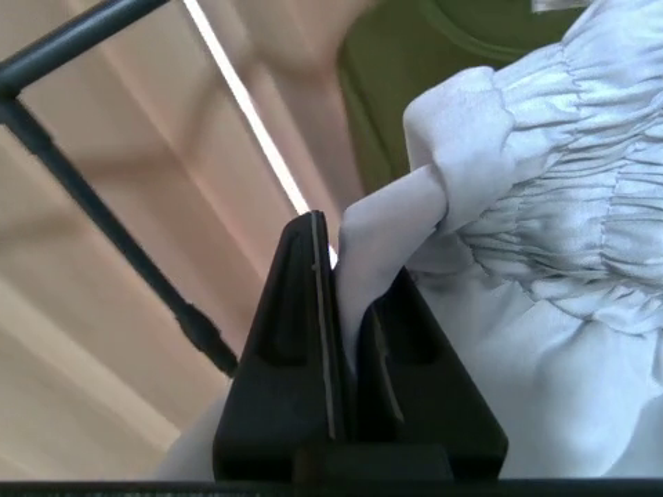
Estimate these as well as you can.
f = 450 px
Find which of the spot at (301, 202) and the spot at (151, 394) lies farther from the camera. the spot at (151, 394)
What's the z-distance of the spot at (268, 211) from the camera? 66.2 centimeters
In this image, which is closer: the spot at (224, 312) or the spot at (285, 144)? the spot at (285, 144)
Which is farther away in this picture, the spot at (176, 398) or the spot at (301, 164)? the spot at (176, 398)
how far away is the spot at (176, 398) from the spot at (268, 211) 40.1 centimeters
